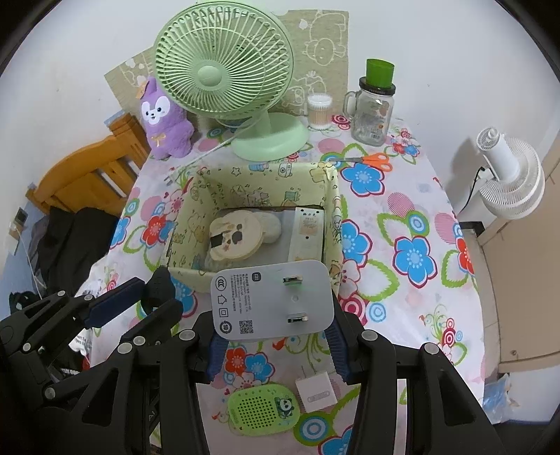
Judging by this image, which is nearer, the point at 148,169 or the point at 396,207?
the point at 396,207

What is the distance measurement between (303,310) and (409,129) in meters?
0.577

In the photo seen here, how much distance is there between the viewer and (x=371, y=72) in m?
0.274

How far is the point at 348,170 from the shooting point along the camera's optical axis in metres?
0.383

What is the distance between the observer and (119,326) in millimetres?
293

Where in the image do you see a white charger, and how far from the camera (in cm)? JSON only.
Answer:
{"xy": [271, 300], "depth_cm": 8.0}

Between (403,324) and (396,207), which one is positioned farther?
(396,207)

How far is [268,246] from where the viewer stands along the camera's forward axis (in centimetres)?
32.0

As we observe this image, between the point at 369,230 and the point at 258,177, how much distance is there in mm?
187

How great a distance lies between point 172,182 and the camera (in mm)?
435

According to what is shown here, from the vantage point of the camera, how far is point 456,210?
58.9 centimetres

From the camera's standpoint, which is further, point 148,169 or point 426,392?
point 148,169

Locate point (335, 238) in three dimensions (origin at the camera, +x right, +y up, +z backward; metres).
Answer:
(0.058, 0.001, -0.211)

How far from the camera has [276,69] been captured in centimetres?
22.3

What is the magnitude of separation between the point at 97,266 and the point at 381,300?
2.680ft

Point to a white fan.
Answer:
(511, 174)

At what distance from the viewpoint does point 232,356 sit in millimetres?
259

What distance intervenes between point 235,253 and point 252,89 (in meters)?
0.230

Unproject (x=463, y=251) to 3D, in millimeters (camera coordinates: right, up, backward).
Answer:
(324, -21, -274)
